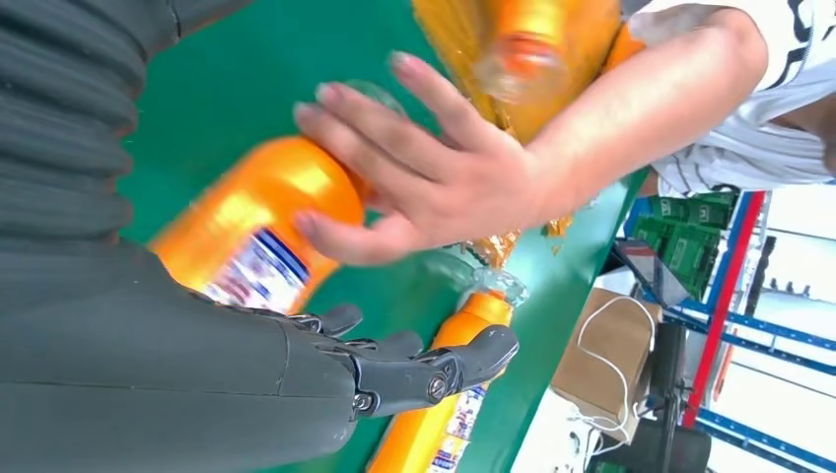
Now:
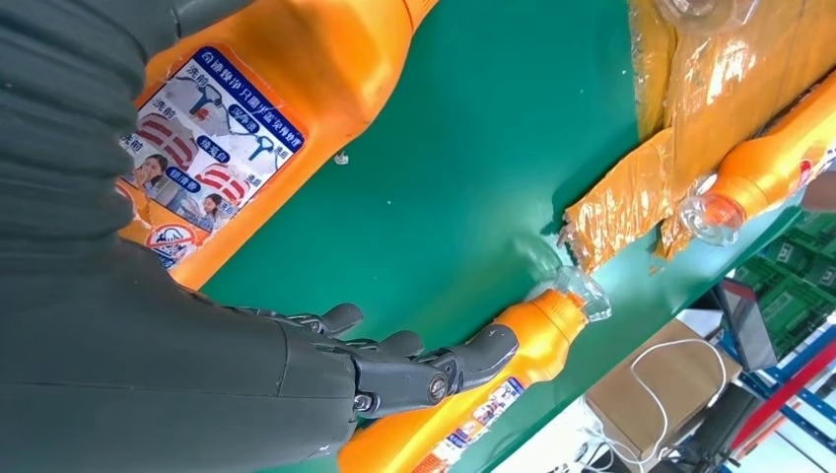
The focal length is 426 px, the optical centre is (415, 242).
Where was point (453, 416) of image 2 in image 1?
[434, 435]
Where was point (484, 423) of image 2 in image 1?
[461, 436]
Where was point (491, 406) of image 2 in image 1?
[460, 416]
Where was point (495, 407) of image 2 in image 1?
[464, 416]
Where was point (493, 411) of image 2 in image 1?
[464, 421]
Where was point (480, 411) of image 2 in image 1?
[452, 425]
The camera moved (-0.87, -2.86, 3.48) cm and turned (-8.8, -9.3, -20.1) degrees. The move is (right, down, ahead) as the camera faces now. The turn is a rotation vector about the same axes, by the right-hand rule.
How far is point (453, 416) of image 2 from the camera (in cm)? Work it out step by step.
Match in image 1: (434, 435)
Lens distortion: small
Without the rotation = (434, 435) rotated by (8.8, 9.3, 20.1) degrees = (446, 370)
Disparity in y = 370 - 416 = -46 px
Pixels from centre = 370 - 242 = 128 px
Depth = (focal length * move down - pixels from centre * move ahead) / disparity = (426 * (-2.86) - 128 * 3.48) / (-46) = (-1218.36 - 445.44) / (-46) = -1663.8 / (-46) = 36.2 cm
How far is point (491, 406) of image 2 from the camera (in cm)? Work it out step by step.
Match in image 1: (460, 416)
Lens distortion: small
Without the rotation = (460, 416) rotated by (8.8, 9.3, 20.1) degrees = (476, 364)
Disparity in y = 364 - 406 = -42 px
Pixels from centre = 364 - 242 = 122 px
Depth = (focal length * move down - pixels from centre * move ahead) / disparity = (426 * (-2.86) - 122 * 3.48) / (-42) = (-1218.36 - 424.56) / (-42) = -1642.92 / (-42) = 39.1 cm
